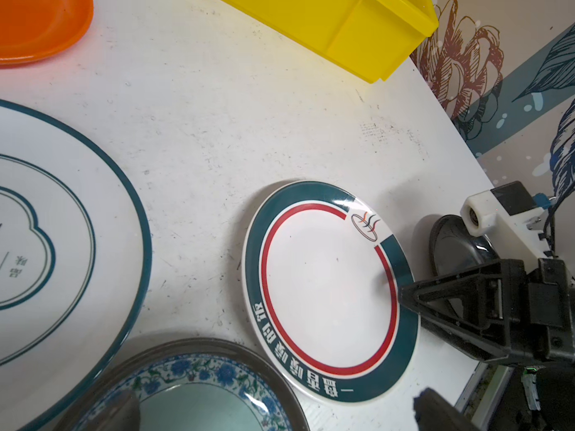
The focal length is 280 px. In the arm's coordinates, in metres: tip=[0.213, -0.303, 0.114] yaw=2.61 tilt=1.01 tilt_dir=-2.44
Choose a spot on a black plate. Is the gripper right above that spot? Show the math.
Black plate: at (458, 254)
Spot straight below the gripper: (203, 397)
Error right in the image ≈ 0.302 m
Error up in the image ≈ 0.146 m
Image right, in the arm's axes = (cos(yaw), sin(yaw)) = (cos(2.61), sin(2.61)) = (-0.862, 0.507)
Image up, in the arm's axes = (-sin(yaw), cos(yaw)) = (-0.507, -0.862)
Move = error right * image right + error up * image up = 0.302 * (-0.862, 0.507) + 0.146 * (-0.507, -0.862) = (-0.334, 0.027) m
Target = tip + move = (0.213, -0.303) + (-0.334, 0.027) = (-0.121, -0.276) m
Length of the move = sqrt((-0.334)^2 + 0.027^2) = 0.335 m
Lined up (within 0.02 m)? 0.335 >= 0.02, so no
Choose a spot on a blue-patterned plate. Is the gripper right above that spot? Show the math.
Blue-patterned plate: at (208, 430)
Spot straight below the gripper: (203, 397)
Error right in the image ≈ 0.005 m
Error up in the image ≈ -0.017 m
Image right, in the arm's axes = (cos(yaw), sin(yaw)) = (cos(2.61), sin(2.61)) = (-0.862, 0.507)
Image up, in the arm's axes = (-sin(yaw), cos(yaw)) = (-0.507, -0.862)
Move = error right * image right + error up * image up = 0.005 * (-0.862, 0.507) + (-0.017) * (-0.507, -0.862) = (0.004, 0.017) m
Target = tip + move = (0.213, -0.303) + (0.004, 0.017) = (0.217, -0.286) m
Length of the move = sqrt(0.004^2 + 0.017^2) = 0.017 m
Lined up (within 0.02 m)? 0.017 < 0.02, so yes
